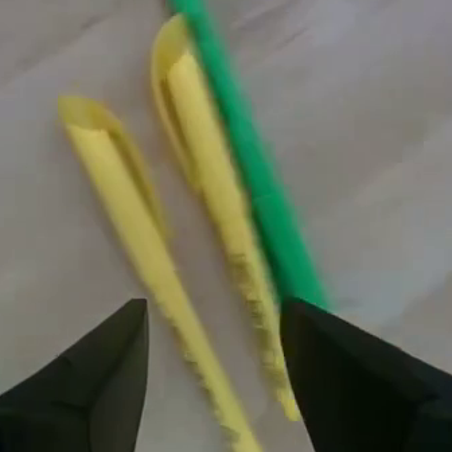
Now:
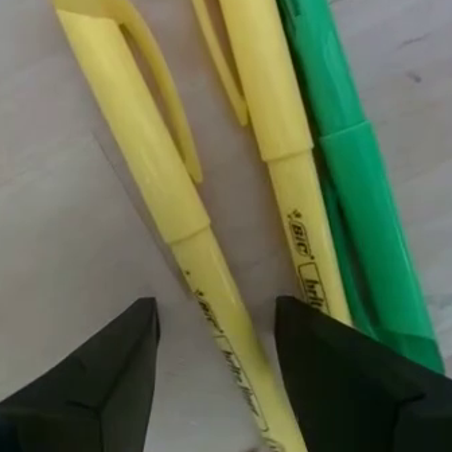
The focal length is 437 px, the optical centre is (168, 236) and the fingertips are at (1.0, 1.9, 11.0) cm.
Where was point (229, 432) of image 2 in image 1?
[195, 424]
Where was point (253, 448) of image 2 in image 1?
[213, 433]
